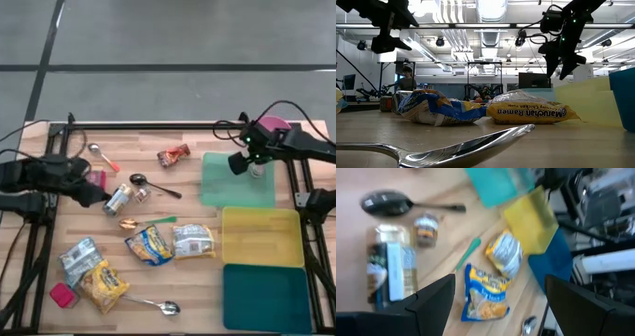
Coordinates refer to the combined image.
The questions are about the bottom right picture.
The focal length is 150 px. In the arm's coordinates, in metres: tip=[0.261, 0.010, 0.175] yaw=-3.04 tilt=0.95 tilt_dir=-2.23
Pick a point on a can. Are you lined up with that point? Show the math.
Can: at (387, 273)
Spot straight below the gripper: (409, 289)
Error right in the picture: about -0.045 m
Error up in the picture: about 0.016 m
Picture right, in the arm's axes = (cos(yaw), sin(yaw)) = (cos(-3.04), sin(-3.04)) = (-0.995, -0.101)
Picture up, in the arm's axes = (-sin(yaw), cos(yaw)) = (0.101, -0.995)
Move = error right * picture right + error up * picture up = -0.045 * (-0.995, -0.101) + 0.016 * (0.101, -0.995) = (0.046, -0.011) m
New position = tip + move = (0.261, 0.010) + (0.046, -0.011) = (0.307, -0.001) m
Length of the move = sqrt(0.046^2 + (-0.011)^2) = 0.047 m
Lined up (within 0.02 m)? 0.047 >= 0.02, so no
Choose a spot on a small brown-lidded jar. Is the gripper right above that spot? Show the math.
Small brown-lidded jar: at (426, 228)
Spot straight below the gripper: (409, 289)
Error right in the picture: about 0.000 m
Error up in the picture: about 0.097 m
Picture right, in the arm's axes = (cos(yaw), sin(yaw)) = (cos(-3.04), sin(-3.04)) = (-0.995, -0.101)
Picture up, in the arm's axes = (-sin(yaw), cos(yaw)) = (0.101, -0.995)
Move = error right * picture right + error up * picture up = 0.000 * (-0.995, -0.101) + 0.097 * (0.101, -0.995) = (0.010, -0.097) m
New position = tip + move = (0.261, 0.010) + (0.010, -0.097) = (0.271, -0.087) m
Length of the move = sqrt(0.010^2 + (-0.097)^2) = 0.098 m
Lined up (within 0.02 m)? 0.098 >= 0.02, so no
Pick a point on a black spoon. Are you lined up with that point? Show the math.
Black spoon: at (387, 203)
Spot straight below the gripper: (409, 289)
Error right in the picture: about -0.054 m
Error up in the picture: about 0.130 m
Picture right, in the arm's axes = (cos(yaw), sin(yaw)) = (cos(-3.04), sin(-3.04)) = (-0.995, -0.101)
Picture up, in the arm's axes = (-sin(yaw), cos(yaw)) = (0.101, -0.995)
Move = error right * picture right + error up * picture up = -0.054 * (-0.995, -0.101) + 0.130 * (0.101, -0.995) = (0.067, -0.124) m
New position = tip + move = (0.261, 0.010) + (0.067, -0.124) = (0.328, -0.114) m
Length of the move = sqrt(0.067^2 + (-0.124)^2) = 0.141 m
Lined up (within 0.02 m)? 0.141 >= 0.02, so no
